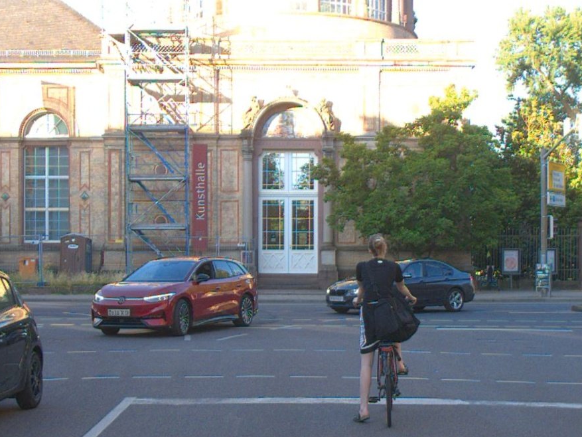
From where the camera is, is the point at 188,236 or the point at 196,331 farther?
the point at 188,236

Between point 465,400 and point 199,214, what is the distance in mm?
33064

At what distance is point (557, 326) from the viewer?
24.3m

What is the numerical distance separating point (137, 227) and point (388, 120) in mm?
12009

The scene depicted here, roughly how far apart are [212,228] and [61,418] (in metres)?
37.2

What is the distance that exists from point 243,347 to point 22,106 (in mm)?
33002

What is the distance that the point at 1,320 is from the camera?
9868mm

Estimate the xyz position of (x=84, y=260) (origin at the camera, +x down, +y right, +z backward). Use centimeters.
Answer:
(173, -902, -4701)

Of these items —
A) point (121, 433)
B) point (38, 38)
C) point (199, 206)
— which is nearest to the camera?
point (121, 433)

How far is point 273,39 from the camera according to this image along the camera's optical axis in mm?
49863

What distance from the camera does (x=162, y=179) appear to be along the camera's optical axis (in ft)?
150

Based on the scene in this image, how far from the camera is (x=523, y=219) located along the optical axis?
167ft

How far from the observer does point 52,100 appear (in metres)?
49.0

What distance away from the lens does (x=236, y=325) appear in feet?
81.3

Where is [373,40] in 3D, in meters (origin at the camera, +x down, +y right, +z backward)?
(-8.03, 3.94, -51.06)

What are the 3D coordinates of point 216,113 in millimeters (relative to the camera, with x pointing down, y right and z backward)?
(-4409, -3308, -47889)

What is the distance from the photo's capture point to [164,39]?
4820 centimetres

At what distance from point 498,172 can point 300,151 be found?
28.9 feet

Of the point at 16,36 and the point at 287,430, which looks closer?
the point at 287,430

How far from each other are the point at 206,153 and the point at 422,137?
9.26 metres

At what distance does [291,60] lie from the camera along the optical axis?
4784 centimetres

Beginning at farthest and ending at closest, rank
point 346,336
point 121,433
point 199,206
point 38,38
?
point 38,38 → point 199,206 → point 346,336 → point 121,433

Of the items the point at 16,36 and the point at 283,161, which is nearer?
the point at 283,161
